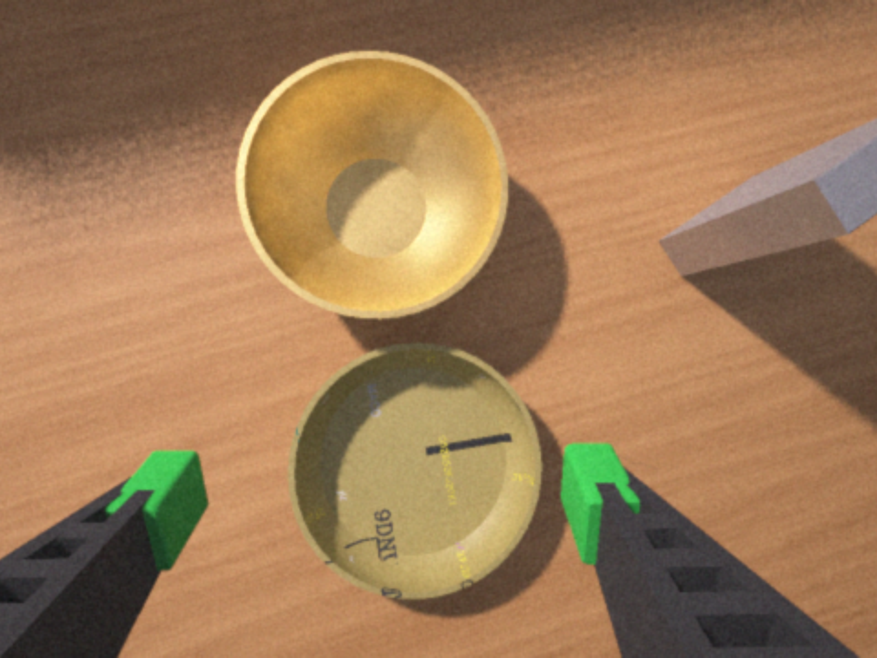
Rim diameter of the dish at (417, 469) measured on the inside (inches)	5.2
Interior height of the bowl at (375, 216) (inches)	1.9
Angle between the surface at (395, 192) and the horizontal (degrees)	0
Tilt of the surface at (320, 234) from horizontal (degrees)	36
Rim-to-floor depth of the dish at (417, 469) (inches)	1.0
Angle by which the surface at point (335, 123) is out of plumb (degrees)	44
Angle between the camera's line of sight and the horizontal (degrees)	84
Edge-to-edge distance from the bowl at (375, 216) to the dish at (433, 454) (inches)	0.8
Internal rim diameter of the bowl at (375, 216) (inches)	5.1
